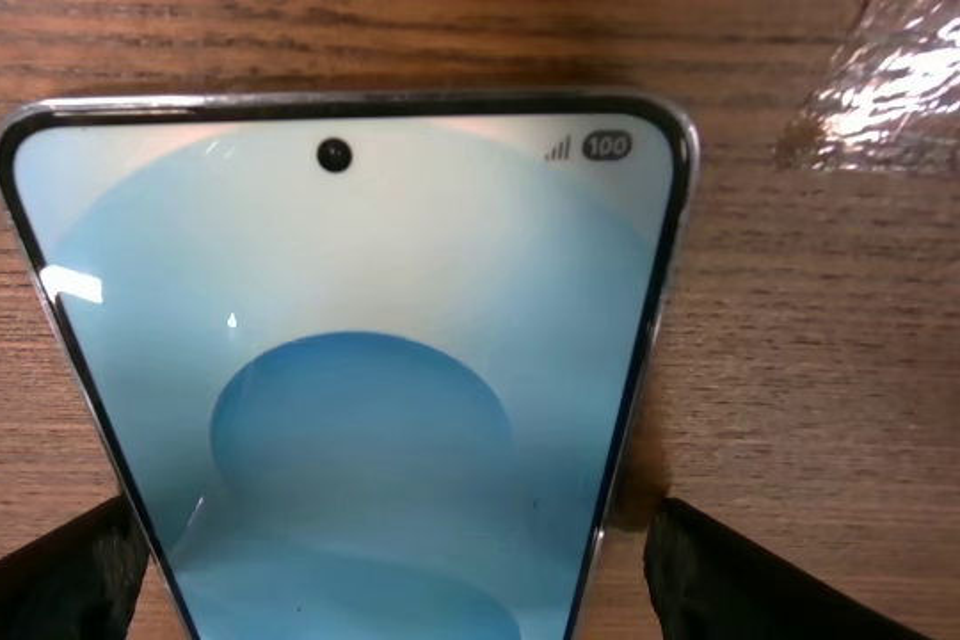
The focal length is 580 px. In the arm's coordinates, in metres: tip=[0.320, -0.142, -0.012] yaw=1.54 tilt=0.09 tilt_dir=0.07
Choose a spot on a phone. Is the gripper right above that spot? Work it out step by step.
Phone: pixel (352, 272)
Going straight down, the gripper lands at: (400, 525)
Gap right in the picture ~ -0.006 m
Gap up in the picture ~ 0.049 m
Picture right, in the arm's axes = (cos(yaw), sin(yaw)) = (cos(1.54), sin(1.54)) = (0.031, 1.000)
Picture up, in the arm's axes = (-sin(yaw), cos(yaw)) = (-1.000, 0.031)
Move = gap right * picture right + gap up * picture up = -0.006 * (0.031, 1.000) + 0.049 * (-1.000, 0.031) = (-0.049, -0.004) m
New position = tip + move = (0.320, -0.142) + (-0.049, -0.004) = (0.271, -0.146) m
Length of the move = sqrt((-0.049)**2 + (-0.004)**2) = 0.049 m
Lined up (within 0.02 m)? 0.049 >= 0.02, so no
